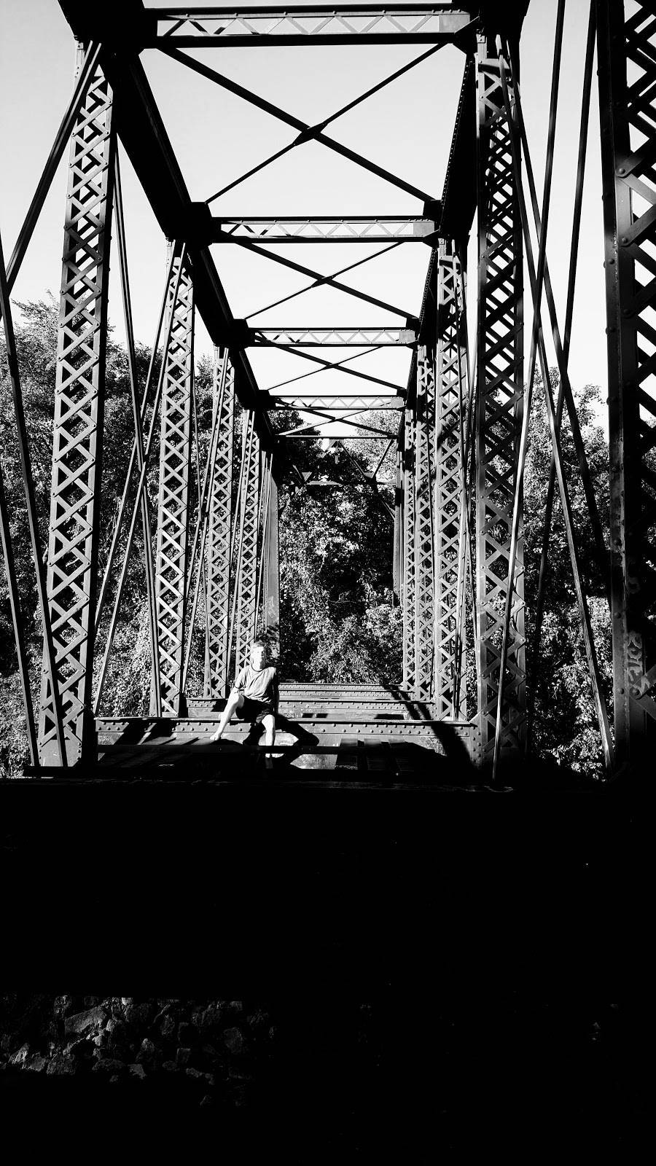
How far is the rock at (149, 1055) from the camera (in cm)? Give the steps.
Edges: (147, 1037), (147, 1072)
Real size ≈ 17.5 cm
Size in pixels = 1072 − 1037 = 35 px
Focal length ≈ 710 px
Depth = focal length × real size ÷ size in pixels = 710 × 17.5 ÷ 35 = 355.0 cm
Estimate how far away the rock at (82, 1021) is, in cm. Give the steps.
Edges: (64, 1029), (106, 1013)
Real size ≈ 23.2 cm
Size in pixels = √((106 − 64)² + (1029 − 1013)²) = 45 px
Depth = focal length × real size ÷ size in pixels = 710 × 23.2 ÷ 45 = 366.0 cm
